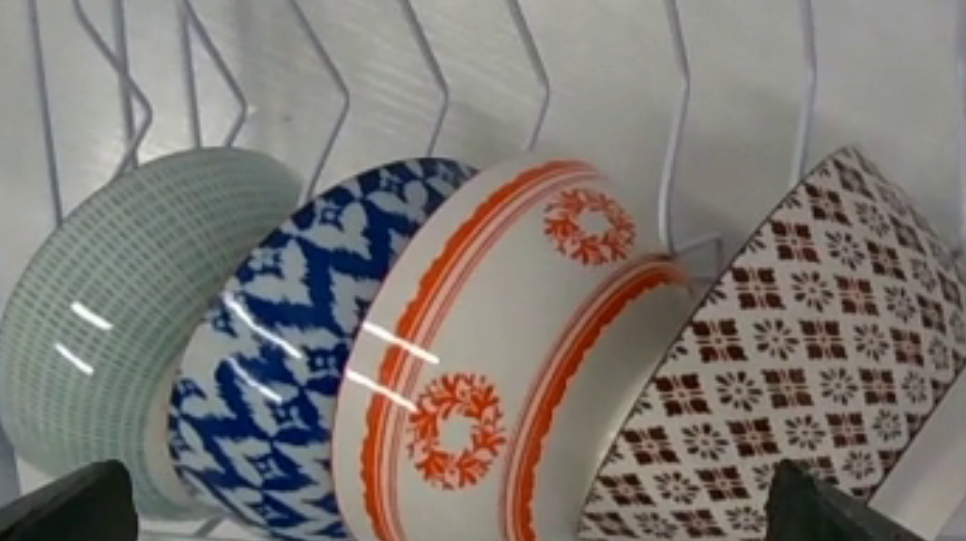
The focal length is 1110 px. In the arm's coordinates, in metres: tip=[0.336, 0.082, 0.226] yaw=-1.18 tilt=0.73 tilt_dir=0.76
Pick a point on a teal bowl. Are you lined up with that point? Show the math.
Teal bowl: at (111, 347)
Going straight down, the gripper lands at: (599, 356)
Error right in the picture ≈ -0.119 m
Error up in the picture ≈ -0.004 m
Picture right, in the arm's axes = (cos(yaw), sin(yaw)) = (cos(-1.18), sin(-1.18)) = (0.381, -0.925)
Picture up, in the arm's axes = (-sin(yaw), cos(yaw)) = (0.925, 0.381)
Move = error right * picture right + error up * picture up = -0.119 * (0.381, -0.925) + (-0.004) * (0.925, 0.381) = (-0.049, 0.109) m
Target = tip + move = (0.336, 0.082) + (-0.049, 0.109) = (0.287, 0.191) m
Distance to move = sqrt((-0.049)^2 + 0.109^2) = 0.120 m
Lined up (within 0.02 m)? 0.120 >= 0.02, so no
